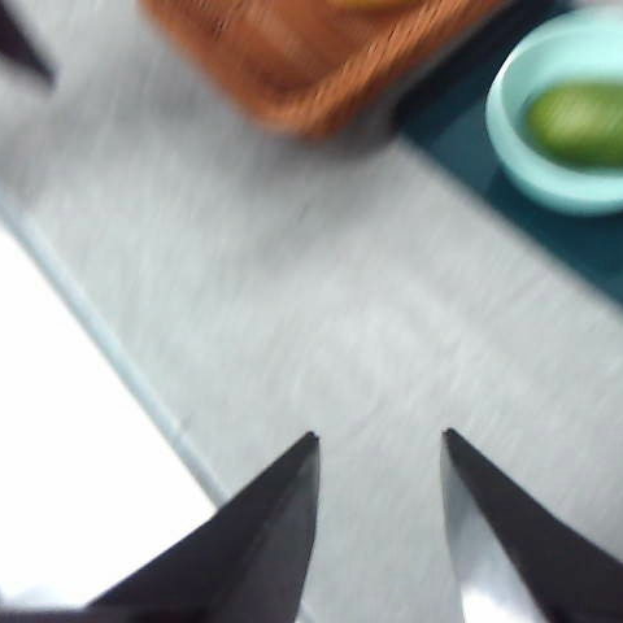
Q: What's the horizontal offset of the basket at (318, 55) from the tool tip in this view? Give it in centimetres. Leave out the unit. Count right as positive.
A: -4.4
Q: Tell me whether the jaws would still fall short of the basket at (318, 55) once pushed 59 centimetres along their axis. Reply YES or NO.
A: NO.
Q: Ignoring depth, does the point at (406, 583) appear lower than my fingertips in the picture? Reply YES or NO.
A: YES.
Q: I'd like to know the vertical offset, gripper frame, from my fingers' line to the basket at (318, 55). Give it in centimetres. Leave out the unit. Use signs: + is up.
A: +9.1
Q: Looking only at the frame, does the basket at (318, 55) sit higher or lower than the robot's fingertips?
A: Higher.
